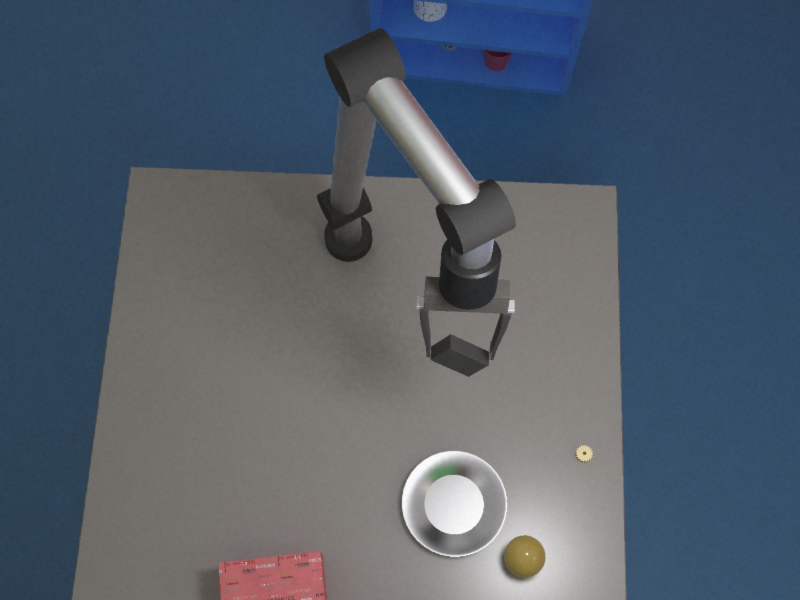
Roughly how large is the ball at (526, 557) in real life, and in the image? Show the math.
Real span ≈ 6.5 cm
Endpoints: (510, 541), (539, 571)
Span in pixels = √((539 - 510)² + (571 - 541)²) = 42 px
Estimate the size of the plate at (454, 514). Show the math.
Real span ≈ 17.0 cm
Endpoints: (454, 451), (454, 555)
Span in pixels = 555 - 451 = 104 px
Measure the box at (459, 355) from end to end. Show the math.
Real span ≈ 7.8 cm
Endpoints: (434, 344), (484, 366)
Span in pixels = √((484 - 434)² + (366 - 344)²) = 55 px
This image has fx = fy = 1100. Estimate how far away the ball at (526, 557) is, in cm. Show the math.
Depth = focal length × real span / span in pixels = 1100 × 6.5 / 42 = 170.2 cm
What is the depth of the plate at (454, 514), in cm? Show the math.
Depth = focal length × real span / span in pixels = 1100 × 17.0 / 104 = 179.8 cm
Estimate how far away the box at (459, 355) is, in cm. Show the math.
Depth = focal length × real span / span in pixels = 1100 × 7.8 / 55 = 156.0 cm
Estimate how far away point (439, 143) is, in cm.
125.5
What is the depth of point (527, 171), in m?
2.85
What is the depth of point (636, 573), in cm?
251.9
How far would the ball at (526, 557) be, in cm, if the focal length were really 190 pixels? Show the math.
Depth = focal length × real span / span in pixels = 190 × 6.5 / 42 = 29.4 cm
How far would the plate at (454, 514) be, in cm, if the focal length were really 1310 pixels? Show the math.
Depth = focal length × real span / span in pixels = 1310 × 17.0 / 104 = 214.1 cm
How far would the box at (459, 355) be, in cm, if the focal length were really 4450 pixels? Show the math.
Depth = focal length × real span / span in pixels = 4450 × 7.8 / 55 = 631.1 cm
